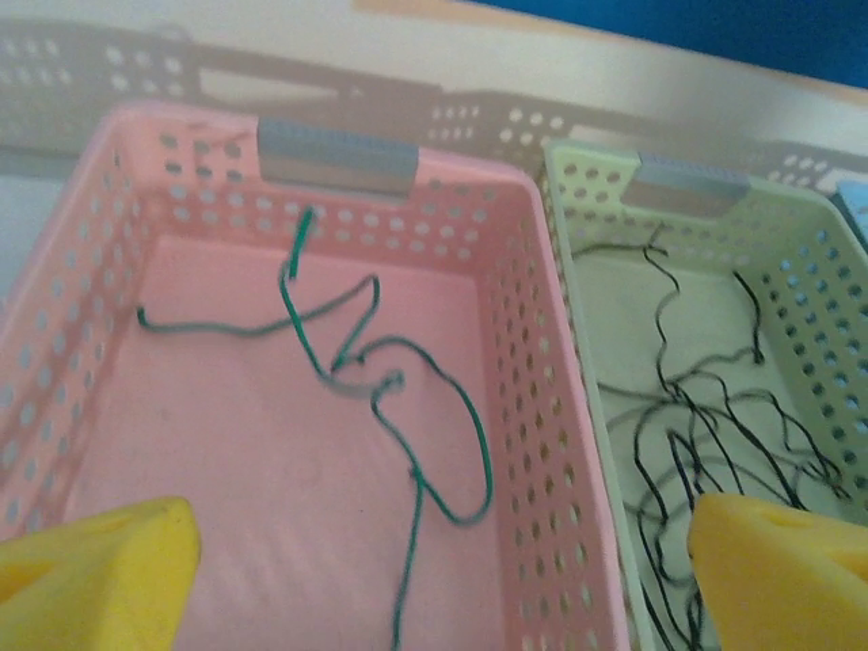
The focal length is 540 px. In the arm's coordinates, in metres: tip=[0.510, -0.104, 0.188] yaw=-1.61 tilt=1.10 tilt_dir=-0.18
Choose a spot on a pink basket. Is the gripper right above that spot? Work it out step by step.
Pink basket: pixel (529, 338)
Going straight down, the gripper lands at: (343, 632)
Gap right in the picture: about 0.071 m
Gap up in the picture: about 0.120 m
Picture right, in the arm's axes = (cos(yaw), sin(yaw)) = (cos(-1.61), sin(-1.61)) = (-0.039, -0.999)
Picture up, in the arm's axes = (-sin(yaw), cos(yaw)) = (0.999, -0.039)
Move = gap right * picture right + gap up * picture up = 0.071 * (-0.039, -0.999) + 0.120 * (0.999, -0.039) = (0.117, -0.076) m
Goal = tip + move = (0.510, -0.104) + (0.117, -0.076) = (0.627, -0.180) m
Length of the move = sqrt(0.117^2 + (-0.076)^2) = 0.140 m
Lined up (within 0.02 m)? 0.140 >= 0.02, so no
